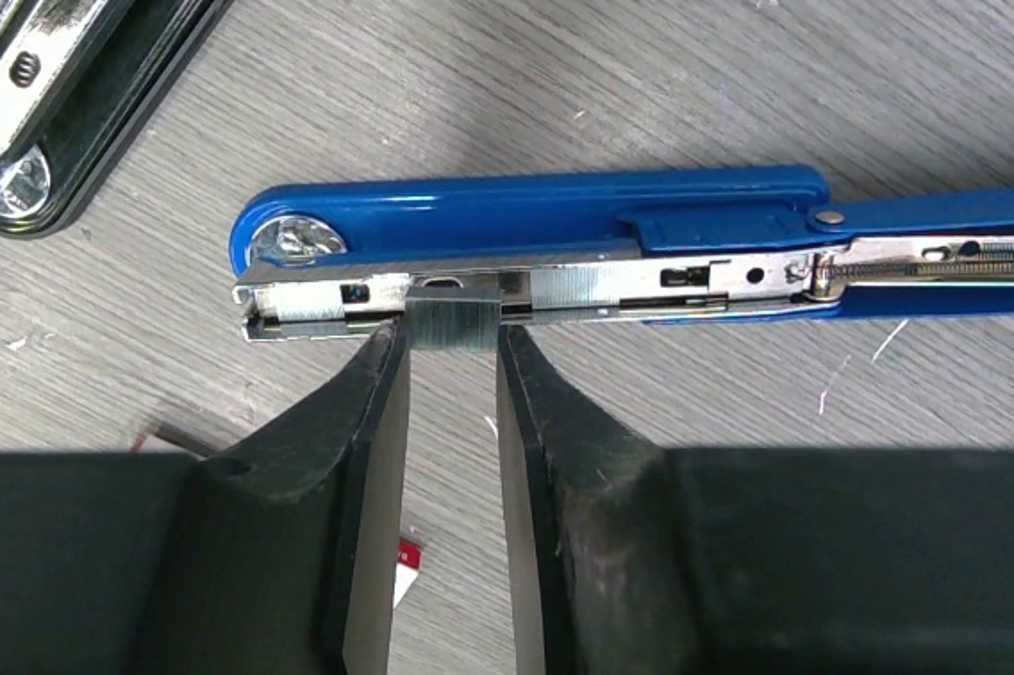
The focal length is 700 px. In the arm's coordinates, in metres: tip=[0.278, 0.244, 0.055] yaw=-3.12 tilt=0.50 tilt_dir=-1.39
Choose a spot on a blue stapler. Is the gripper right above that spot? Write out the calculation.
Blue stapler: at (466, 256)
Where the gripper would land: (455, 329)
Offset right in the picture ≈ 0.001 m
Offset up in the picture ≈ 0.009 m
Picture right, in the arm's axes = (cos(yaw), sin(yaw)) = (cos(-3.12), sin(-3.12)) = (-1.000, -0.022)
Picture up, in the arm's axes = (-sin(yaw), cos(yaw)) = (0.022, -1.000)
Move = offset right × picture right + offset up × picture up = 0.001 × (-1.000, -0.022) + 0.009 × (0.022, -1.000) = (-0.001, -0.009) m
Target = tip + move = (0.278, 0.244) + (-0.001, -0.009) = (0.277, 0.235) m
Distance to move = √((-0.001)² + (-0.009)²) = 0.009 m
Lined up (within 0.02 m)? 0.009 < 0.02, so yes
